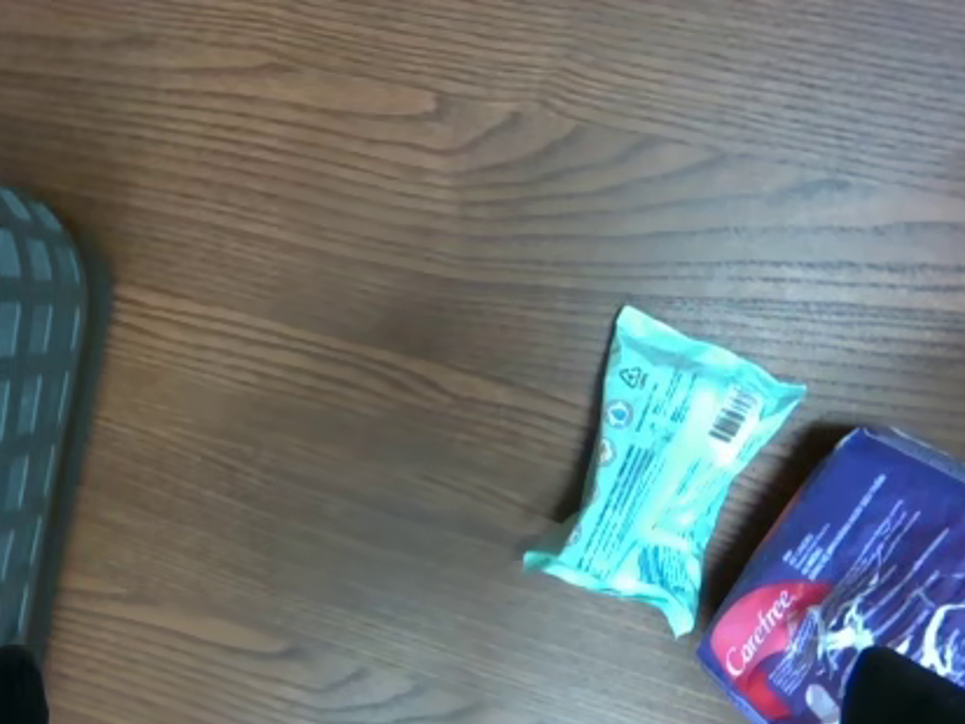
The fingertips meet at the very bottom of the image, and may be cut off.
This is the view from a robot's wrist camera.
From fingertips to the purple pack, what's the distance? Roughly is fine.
9 inches
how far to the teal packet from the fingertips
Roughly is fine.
10 inches
